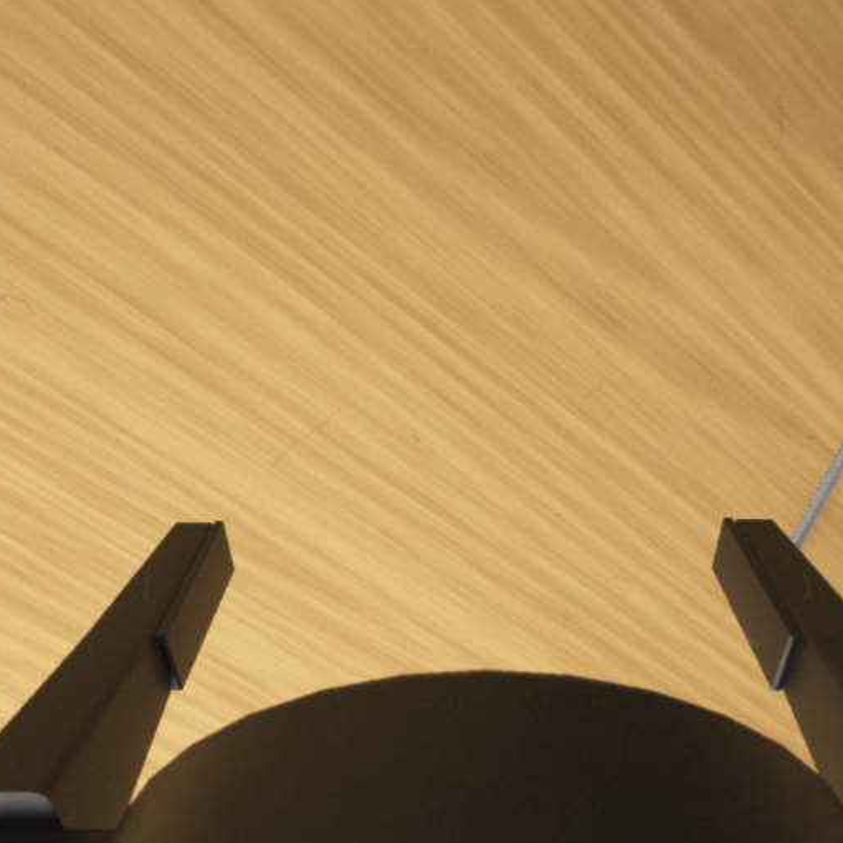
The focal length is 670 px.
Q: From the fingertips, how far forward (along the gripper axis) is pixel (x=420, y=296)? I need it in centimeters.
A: 8.1 centimeters.
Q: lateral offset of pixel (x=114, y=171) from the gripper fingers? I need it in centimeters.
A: Left: 8.7 centimeters.
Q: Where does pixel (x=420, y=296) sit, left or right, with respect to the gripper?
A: Left.
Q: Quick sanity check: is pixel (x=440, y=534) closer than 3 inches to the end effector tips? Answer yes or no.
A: No.
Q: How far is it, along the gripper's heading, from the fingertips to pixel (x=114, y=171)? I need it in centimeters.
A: 8.3 centimeters.
